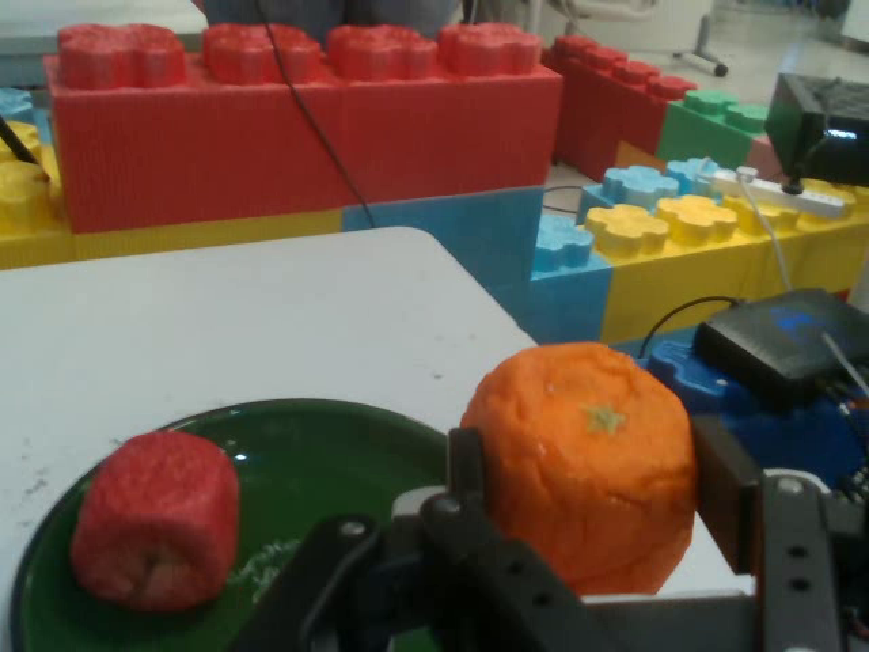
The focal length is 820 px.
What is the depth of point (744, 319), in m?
1.000
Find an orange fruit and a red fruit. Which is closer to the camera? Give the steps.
Orange fruit: pixel (585, 459), depth: about 16.3 cm
Red fruit: pixel (155, 520), depth: about 34.5 cm
Compare the depths: 16.3 < 34.5
Closer: orange fruit
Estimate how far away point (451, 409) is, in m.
0.522
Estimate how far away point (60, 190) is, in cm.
93.0
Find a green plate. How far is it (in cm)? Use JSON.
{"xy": [326, 454], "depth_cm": 45.7}
